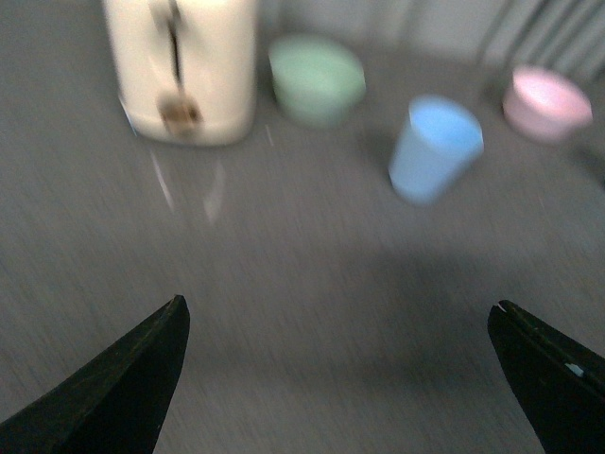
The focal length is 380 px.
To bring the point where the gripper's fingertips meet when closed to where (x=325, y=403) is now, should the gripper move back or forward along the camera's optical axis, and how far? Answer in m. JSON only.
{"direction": "forward", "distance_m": 0.166}

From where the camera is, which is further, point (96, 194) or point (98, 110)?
point (98, 110)

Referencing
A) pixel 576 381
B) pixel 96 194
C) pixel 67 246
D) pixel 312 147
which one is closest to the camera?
pixel 576 381

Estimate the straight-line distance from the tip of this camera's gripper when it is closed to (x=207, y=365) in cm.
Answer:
19.8

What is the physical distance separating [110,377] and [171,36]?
11.95 inches

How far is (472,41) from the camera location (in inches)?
26.54

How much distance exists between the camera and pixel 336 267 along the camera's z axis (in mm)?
342

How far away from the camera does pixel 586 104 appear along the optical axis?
0.575 metres

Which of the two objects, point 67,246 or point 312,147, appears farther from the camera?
point 312,147

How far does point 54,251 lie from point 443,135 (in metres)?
0.390

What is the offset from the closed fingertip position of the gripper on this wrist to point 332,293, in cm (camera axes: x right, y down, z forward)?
(1.7, 3.1, 22.3)

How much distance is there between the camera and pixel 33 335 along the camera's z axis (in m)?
0.258

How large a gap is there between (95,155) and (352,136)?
28.3 centimetres

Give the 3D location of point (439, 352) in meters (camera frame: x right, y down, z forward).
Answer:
(0.113, 0.099, 0.309)

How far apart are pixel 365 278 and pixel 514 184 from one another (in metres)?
0.260

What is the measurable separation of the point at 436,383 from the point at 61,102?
1.513 ft

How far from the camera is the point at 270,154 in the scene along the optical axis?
416mm

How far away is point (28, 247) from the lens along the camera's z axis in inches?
11.70

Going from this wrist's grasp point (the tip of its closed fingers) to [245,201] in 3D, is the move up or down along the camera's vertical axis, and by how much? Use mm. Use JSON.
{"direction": "up", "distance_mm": 51}

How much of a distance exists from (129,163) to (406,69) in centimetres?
45.0

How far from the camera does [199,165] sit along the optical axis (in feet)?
1.265

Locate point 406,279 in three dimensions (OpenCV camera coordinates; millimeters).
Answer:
(97, 43, 348)

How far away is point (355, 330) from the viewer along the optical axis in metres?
0.307

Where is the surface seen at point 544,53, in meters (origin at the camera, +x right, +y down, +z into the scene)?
(0.454, -0.335, 0.699)

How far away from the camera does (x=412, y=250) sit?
14.60 inches

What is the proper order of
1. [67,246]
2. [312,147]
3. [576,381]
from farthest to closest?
[312,147] → [67,246] → [576,381]
